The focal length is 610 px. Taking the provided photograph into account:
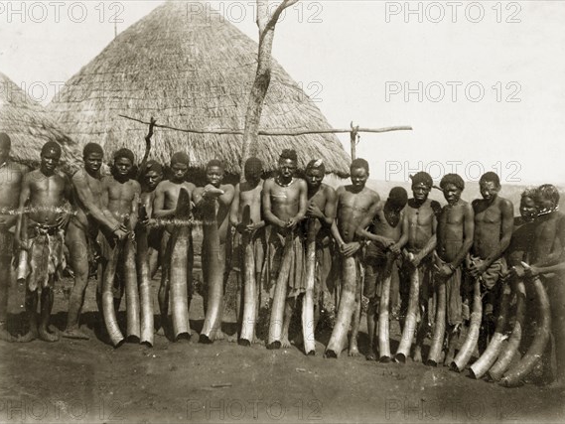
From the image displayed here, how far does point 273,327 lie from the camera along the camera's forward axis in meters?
5.73

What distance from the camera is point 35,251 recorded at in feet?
17.8

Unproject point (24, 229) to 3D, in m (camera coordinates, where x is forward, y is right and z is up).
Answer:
(5.45, -2.31, -0.16)

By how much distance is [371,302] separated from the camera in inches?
235

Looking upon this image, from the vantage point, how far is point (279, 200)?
232 inches

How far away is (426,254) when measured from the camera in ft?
19.1

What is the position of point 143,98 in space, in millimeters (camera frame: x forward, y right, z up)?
(11436, -2613, 2128)

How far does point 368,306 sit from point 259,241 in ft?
4.12

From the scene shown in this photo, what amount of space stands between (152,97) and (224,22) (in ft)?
10.1

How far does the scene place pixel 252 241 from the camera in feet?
19.5

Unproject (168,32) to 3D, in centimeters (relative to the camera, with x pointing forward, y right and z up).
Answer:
(1272, -239, 376)

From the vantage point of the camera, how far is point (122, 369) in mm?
5101

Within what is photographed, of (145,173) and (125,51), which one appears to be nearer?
(145,173)

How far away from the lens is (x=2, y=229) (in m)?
5.50

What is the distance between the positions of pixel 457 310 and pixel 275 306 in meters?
1.73

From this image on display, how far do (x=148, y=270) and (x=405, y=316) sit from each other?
2.55m

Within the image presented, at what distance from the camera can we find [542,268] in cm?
553

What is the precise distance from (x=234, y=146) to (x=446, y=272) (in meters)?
5.82

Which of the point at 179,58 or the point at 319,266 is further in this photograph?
the point at 179,58

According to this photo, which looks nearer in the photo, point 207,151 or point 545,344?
point 545,344

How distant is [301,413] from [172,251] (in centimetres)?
208

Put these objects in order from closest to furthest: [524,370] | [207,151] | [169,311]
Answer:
[524,370] < [169,311] < [207,151]

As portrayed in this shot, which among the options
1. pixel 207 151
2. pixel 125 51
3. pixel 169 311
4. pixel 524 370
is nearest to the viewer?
pixel 524 370
